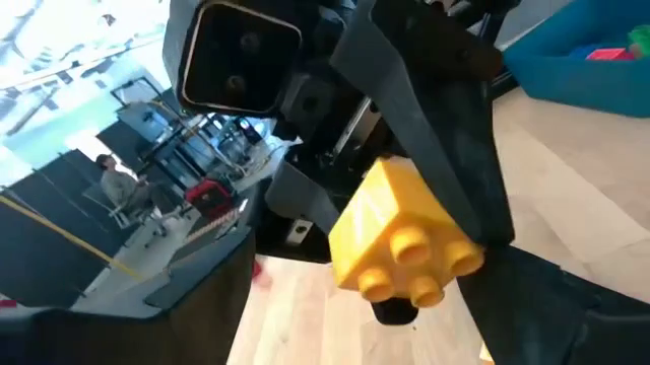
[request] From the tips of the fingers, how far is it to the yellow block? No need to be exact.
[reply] Around 4 centimeters to the yellow block.
